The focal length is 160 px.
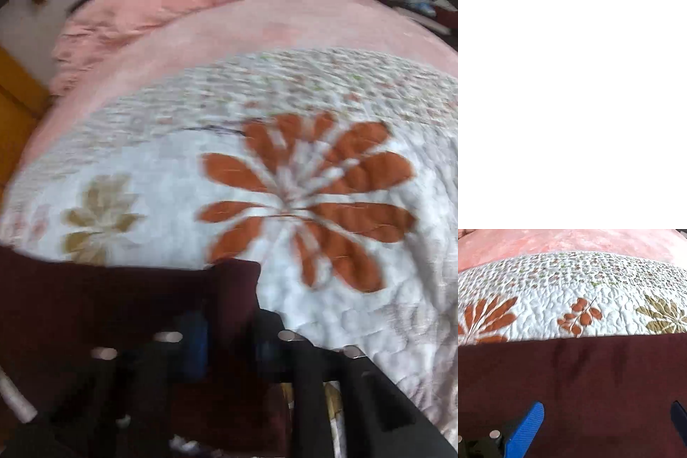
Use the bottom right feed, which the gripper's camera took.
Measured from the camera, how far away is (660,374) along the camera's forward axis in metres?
0.209

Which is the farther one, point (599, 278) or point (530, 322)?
point (599, 278)

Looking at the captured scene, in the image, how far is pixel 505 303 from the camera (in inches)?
10.85

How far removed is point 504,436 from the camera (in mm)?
70

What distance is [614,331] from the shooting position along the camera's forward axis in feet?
0.814

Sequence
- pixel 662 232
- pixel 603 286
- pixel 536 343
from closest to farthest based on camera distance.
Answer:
pixel 536 343 < pixel 603 286 < pixel 662 232

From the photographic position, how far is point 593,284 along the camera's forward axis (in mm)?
304

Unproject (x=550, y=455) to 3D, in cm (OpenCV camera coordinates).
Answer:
(-3.4, 13.3, 15.2)

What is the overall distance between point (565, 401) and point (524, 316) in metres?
0.158

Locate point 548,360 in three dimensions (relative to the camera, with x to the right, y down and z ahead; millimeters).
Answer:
(-34, 23, 215)

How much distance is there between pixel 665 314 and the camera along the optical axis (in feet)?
0.913

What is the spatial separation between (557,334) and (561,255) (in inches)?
9.94

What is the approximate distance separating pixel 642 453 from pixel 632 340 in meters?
0.176

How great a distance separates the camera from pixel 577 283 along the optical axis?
303 millimetres

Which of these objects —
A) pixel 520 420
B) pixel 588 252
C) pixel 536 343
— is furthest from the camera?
pixel 588 252

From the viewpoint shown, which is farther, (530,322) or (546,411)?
(530,322)

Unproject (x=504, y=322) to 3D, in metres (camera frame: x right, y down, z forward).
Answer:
(-0.121, -0.038, 0.253)

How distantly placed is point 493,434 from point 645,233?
2.903 ft

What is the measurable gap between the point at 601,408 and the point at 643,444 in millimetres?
80

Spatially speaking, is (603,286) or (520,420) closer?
(520,420)

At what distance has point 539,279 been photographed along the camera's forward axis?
0.310 meters

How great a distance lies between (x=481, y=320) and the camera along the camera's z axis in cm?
25.6

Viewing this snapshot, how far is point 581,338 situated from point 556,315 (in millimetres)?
64
